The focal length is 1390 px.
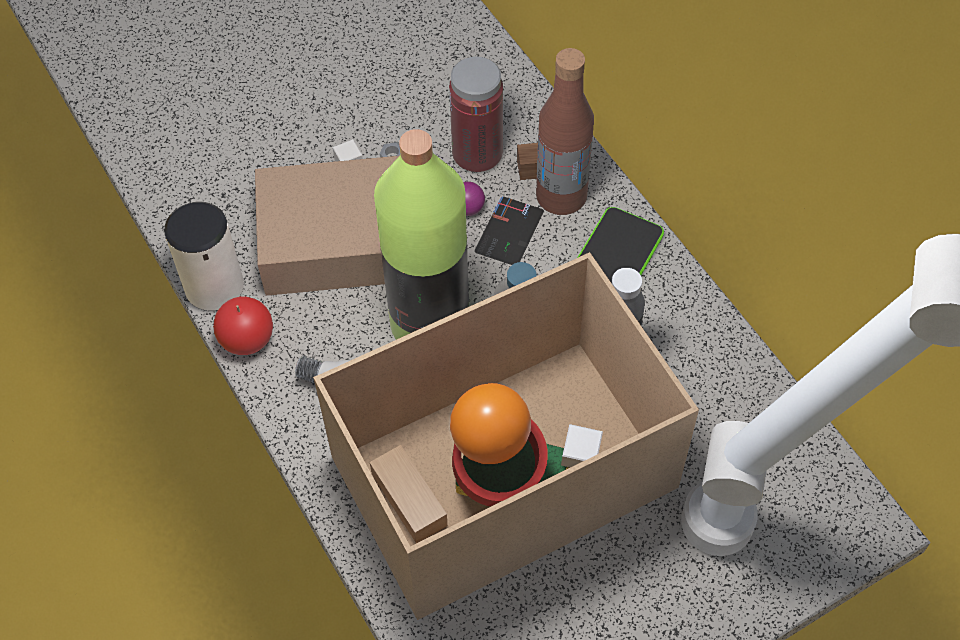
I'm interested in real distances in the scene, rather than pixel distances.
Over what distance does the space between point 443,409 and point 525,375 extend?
9.7 cm

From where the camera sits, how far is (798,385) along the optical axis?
3.784 feet

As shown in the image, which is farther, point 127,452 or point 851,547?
point 127,452

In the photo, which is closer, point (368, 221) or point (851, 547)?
point (851, 547)

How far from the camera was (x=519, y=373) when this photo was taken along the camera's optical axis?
149.7 cm

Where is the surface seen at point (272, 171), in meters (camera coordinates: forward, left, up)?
(1.569, 0.234, 0.168)

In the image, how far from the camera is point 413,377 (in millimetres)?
1391

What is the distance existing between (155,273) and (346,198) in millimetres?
996

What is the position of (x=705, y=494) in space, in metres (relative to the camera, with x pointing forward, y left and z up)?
(1.344, -0.218, -0.169)

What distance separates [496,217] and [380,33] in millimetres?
324

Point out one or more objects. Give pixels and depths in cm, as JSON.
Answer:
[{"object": "jar", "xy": [476, 114], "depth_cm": 155.0}, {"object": "box", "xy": [319, 225], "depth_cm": 152.9}]

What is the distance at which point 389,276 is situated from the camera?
1414 mm

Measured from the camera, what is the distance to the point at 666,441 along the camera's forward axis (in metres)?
1.307

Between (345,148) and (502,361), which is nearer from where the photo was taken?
(502,361)

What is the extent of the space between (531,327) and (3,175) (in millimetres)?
1495

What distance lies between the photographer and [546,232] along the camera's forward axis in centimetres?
159.8

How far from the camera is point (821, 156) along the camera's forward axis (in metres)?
2.570

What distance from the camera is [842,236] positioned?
8.118 ft
